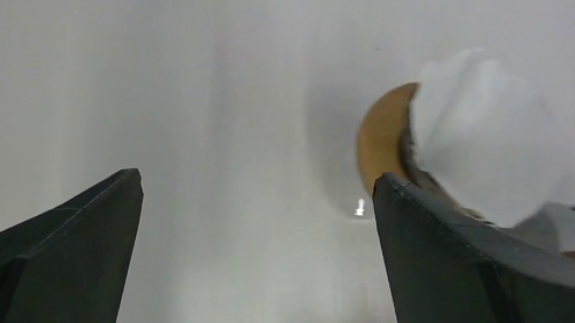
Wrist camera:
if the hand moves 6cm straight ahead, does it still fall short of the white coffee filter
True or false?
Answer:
True
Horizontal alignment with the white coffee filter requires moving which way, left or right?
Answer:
Right
